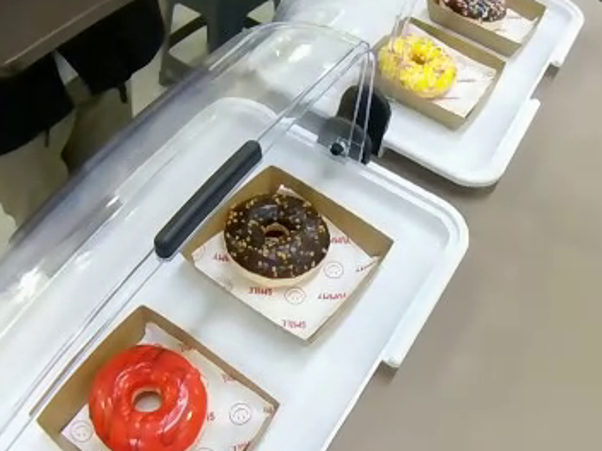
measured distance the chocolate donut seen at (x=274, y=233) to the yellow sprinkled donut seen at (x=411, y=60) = 28.5 cm
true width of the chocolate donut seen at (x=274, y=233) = 9.1 cm
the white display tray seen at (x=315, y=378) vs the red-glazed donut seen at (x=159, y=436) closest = the red-glazed donut
